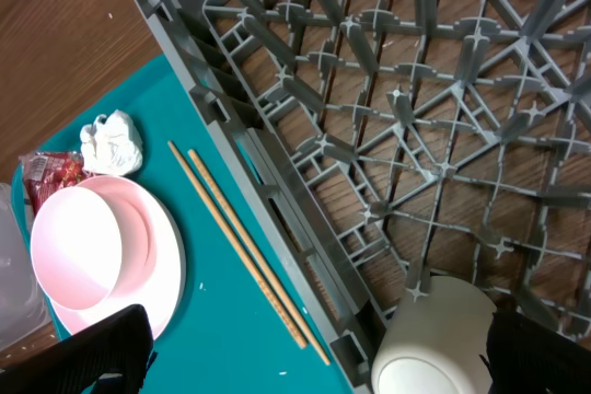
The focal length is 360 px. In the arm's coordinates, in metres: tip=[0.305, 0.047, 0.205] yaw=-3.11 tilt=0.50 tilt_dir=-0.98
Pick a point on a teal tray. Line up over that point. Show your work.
Teal tray: at (227, 349)
Spot straight below the gripper: (388, 236)
Gap right in the picture: about -0.157 m
Gap up in the picture: about -0.120 m
Picture right, in the arm's axes = (cos(yaw), sin(yaw)) = (cos(-3.11), sin(-3.11)) = (-1.000, -0.032)
Picture up, in the arm's axes = (-sin(yaw), cos(yaw)) = (0.032, -1.000)
Move = gap right * picture right + gap up * picture up = -0.157 * (-1.000, -0.032) + (-0.120) * (0.032, -1.000) = (0.153, 0.125) m
Target = tip + move = (0.305, 0.047) + (0.153, 0.125) = (0.458, 0.172) m
Length of the move = sqrt(0.153^2 + 0.125^2) = 0.198 m
Lined up already (within 0.02 m)? 0.198 >= 0.02, so no
